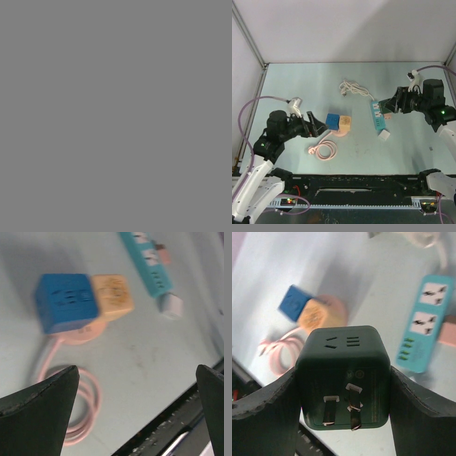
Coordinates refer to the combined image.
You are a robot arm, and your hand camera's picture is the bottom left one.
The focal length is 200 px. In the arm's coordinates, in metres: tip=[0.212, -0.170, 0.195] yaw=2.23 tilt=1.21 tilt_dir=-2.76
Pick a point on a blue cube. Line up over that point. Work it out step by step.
Blue cube: at (65, 302)
Spot straight below the gripper: (62, 381)
Gap right in the picture ≈ -0.030 m
Gap up in the picture ≈ 0.084 m
Picture right, in the arm's axes = (cos(yaw), sin(yaw)) = (cos(2.23), sin(2.23)) = (-0.612, 0.790)
Picture up, in the arm's axes = (-sin(yaw), cos(yaw)) = (-0.790, -0.612)
Move = gap right · picture right + gap up · picture up = -0.030 · (-0.612, 0.790) + 0.084 · (-0.790, -0.612) = (-0.048, -0.075) m
Goal = tip + move = (0.212, -0.170) + (-0.048, -0.075) = (0.164, -0.245) m
Distance to move = √((-0.048)² + (-0.075)²) = 0.089 m
Lined up before moving (within 0.02 m)? 0.089 ≥ 0.02, so no
